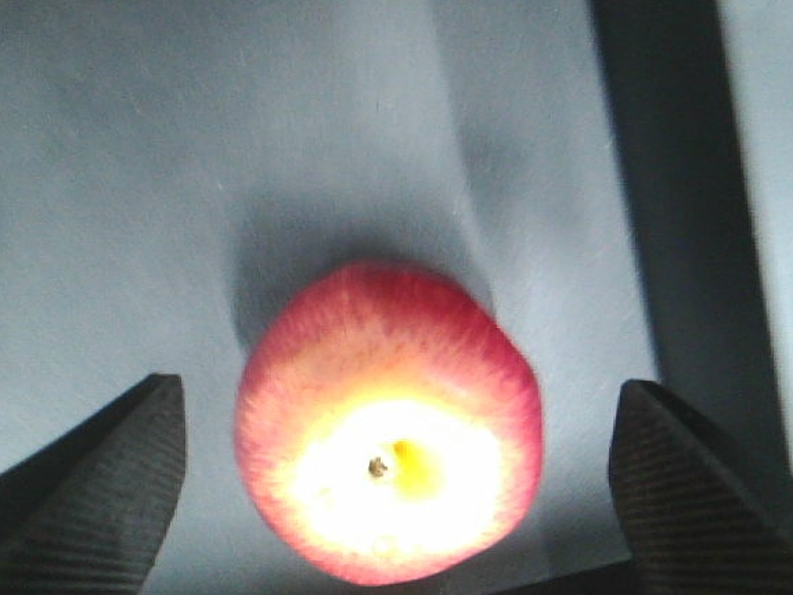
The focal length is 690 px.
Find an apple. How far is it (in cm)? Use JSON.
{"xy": [389, 424], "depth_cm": 14.1}
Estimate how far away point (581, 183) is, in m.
0.195
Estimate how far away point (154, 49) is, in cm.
18.4
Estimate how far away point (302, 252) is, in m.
0.196
